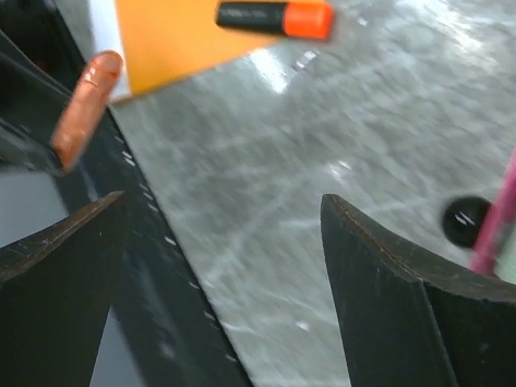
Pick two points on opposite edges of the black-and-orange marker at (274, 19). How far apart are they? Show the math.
Physical size ≈ 2.5 cm
Opposite edges: (274, 33), (275, 2)
Size in the image = √((275 - 274)² + (33 - 2)²) = 31 px
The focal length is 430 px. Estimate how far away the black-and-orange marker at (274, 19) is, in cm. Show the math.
Depth = focal length × physical size / size in the image = 430 × 2.5 / 31 = 34.7 cm
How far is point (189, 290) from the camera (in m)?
0.408
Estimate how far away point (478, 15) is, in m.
0.286
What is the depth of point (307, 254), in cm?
34.8
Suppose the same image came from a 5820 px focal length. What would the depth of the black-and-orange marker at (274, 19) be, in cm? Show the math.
Depth = focal length × physical size / size in the image = 5820 × 2.5 / 31 = 469.4 cm
